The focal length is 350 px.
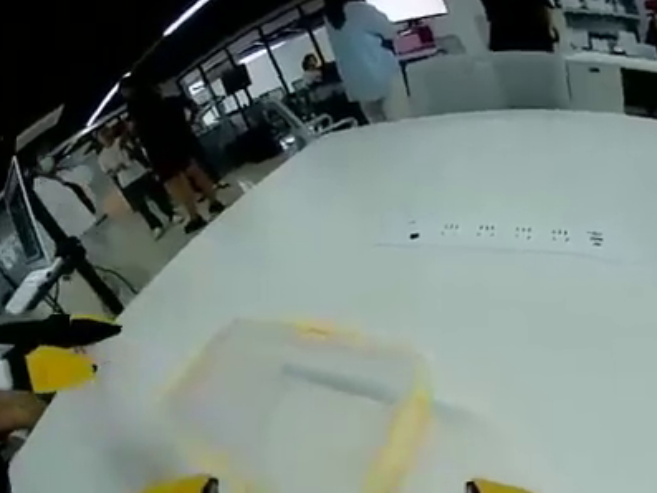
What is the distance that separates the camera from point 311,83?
3.705m

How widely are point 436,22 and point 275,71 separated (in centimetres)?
259.6

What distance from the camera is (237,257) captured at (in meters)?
0.540

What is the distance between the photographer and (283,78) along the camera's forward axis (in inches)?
175.17

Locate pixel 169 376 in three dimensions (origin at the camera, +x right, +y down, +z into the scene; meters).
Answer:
(-0.185, 0.142, 0.352)

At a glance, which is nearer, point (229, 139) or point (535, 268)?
point (535, 268)

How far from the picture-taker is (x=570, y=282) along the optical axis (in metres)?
0.257

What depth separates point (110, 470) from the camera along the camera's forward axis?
25.7 centimetres

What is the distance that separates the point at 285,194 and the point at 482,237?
448 millimetres

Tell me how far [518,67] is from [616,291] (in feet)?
2.377

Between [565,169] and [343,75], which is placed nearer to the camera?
[565,169]

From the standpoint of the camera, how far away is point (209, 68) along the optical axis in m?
4.425

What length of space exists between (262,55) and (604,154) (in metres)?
4.782

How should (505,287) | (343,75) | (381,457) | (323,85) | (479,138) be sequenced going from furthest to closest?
(323,85) → (343,75) → (479,138) → (505,287) → (381,457)

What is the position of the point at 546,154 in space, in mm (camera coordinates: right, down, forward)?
(353, -169, 483)

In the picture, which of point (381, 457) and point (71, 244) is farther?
point (71, 244)

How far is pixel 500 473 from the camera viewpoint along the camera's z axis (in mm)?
156

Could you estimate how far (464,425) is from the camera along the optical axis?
19.3 centimetres

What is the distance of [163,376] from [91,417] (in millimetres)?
139

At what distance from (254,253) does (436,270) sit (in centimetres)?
29.0

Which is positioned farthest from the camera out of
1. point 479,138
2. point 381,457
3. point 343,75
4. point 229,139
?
point 229,139

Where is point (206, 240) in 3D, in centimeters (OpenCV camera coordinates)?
(-24.4, -1.8, 67.0)

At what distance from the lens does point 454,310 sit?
284 mm
